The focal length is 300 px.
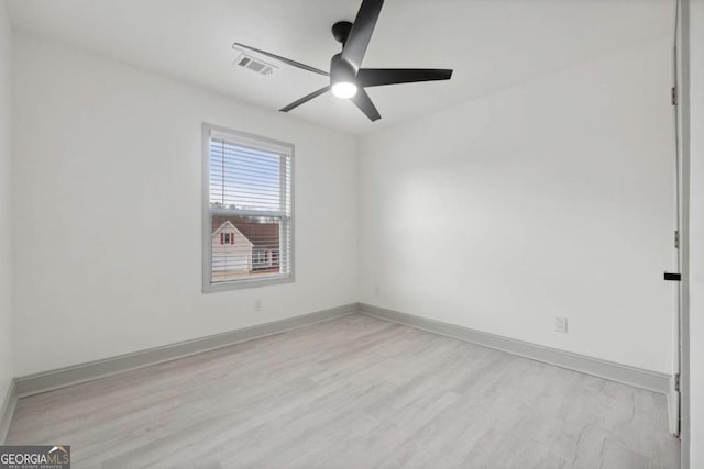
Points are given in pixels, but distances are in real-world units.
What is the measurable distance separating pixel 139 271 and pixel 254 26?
223cm

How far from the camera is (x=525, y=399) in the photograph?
214 centimetres

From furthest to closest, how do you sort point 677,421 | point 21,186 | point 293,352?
point 293,352
point 21,186
point 677,421

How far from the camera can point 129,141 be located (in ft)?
8.49

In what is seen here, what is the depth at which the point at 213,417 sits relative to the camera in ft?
6.29

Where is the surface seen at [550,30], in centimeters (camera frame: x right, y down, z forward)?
(142, -146, 213)

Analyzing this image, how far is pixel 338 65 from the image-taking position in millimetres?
1964

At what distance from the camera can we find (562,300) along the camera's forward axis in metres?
2.67

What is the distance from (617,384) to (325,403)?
229cm

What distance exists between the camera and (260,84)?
292 centimetres

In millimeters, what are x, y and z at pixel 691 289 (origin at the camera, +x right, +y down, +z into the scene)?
(1160, 188, 1018)

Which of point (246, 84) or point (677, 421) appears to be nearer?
point (677, 421)

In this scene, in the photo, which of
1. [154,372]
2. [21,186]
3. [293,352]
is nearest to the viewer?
[21,186]

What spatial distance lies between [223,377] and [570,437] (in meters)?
2.45

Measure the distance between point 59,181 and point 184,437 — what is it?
2114 mm

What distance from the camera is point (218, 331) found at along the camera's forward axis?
10.3ft

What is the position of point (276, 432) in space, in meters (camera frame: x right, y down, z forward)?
(-0.45, 1.19, 1.78)

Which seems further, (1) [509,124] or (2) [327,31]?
(1) [509,124]

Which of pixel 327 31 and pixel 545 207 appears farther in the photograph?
pixel 545 207

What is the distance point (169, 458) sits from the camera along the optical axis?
5.14 feet

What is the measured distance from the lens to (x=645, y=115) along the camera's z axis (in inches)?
89.4

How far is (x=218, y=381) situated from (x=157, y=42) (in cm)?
270

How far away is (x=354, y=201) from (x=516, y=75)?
2534 millimetres
